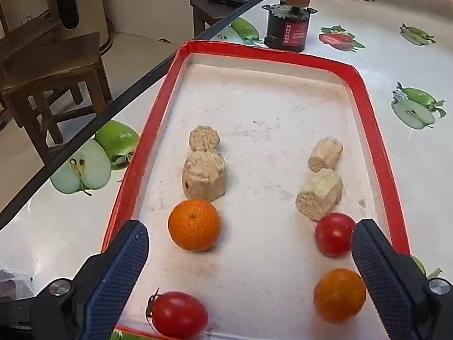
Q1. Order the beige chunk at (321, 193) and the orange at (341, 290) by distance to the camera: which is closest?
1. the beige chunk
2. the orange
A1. 2. the orange

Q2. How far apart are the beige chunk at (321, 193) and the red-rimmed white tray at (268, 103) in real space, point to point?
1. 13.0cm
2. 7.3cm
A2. 1. 13.0cm

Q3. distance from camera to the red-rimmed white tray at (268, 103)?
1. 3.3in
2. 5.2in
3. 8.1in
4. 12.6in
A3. 4. 12.6in

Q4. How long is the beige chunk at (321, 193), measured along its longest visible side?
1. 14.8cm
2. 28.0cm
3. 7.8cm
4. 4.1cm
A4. 4. 4.1cm

